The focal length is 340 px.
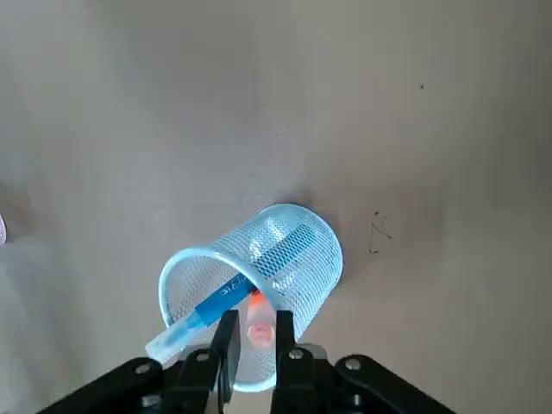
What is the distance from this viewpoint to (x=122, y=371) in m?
0.101

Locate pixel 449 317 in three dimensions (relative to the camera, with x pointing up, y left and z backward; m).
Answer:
(-0.074, -0.117, -0.225)

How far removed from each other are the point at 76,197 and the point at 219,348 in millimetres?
347

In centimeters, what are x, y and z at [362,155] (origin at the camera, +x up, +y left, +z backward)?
(3.5, -5.7, -22.1)

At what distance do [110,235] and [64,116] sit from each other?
136mm

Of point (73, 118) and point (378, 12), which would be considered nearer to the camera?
point (378, 12)

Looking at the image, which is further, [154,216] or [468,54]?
[154,216]

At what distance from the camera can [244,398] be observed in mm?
349

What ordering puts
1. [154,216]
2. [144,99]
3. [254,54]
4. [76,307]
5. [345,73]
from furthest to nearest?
[76,307] > [154,216] > [144,99] > [254,54] > [345,73]

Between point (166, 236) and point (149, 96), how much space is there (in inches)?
5.24

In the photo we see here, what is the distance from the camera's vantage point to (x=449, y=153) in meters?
0.197

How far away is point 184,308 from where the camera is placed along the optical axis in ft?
0.695

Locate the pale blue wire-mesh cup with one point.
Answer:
(258,276)

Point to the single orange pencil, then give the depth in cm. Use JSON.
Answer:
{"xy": [256, 320], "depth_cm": 17.9}

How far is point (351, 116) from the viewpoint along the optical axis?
0.217 metres

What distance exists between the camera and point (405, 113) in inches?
7.95

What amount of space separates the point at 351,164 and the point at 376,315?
11.5cm

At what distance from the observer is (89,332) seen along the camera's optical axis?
46.4cm

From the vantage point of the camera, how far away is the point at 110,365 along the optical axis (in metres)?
0.462
